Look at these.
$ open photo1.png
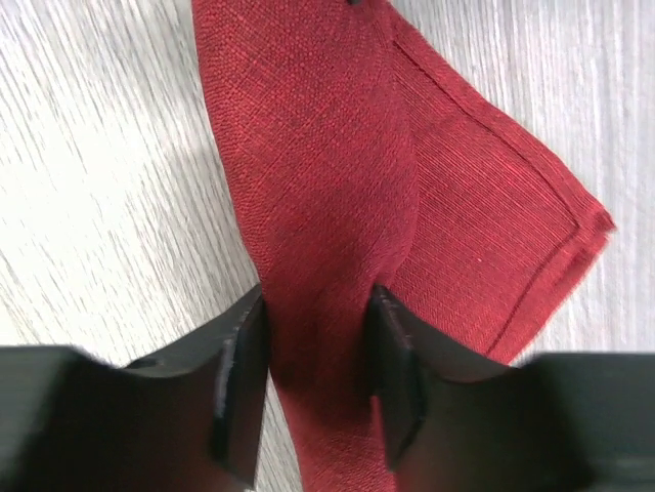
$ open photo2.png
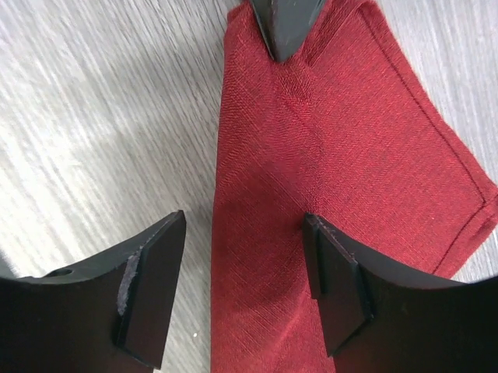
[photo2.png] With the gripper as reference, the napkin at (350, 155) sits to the right.
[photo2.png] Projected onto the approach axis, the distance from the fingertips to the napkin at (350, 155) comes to 0.05 metres.
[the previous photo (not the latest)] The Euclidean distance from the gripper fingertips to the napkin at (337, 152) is 0.06 metres.
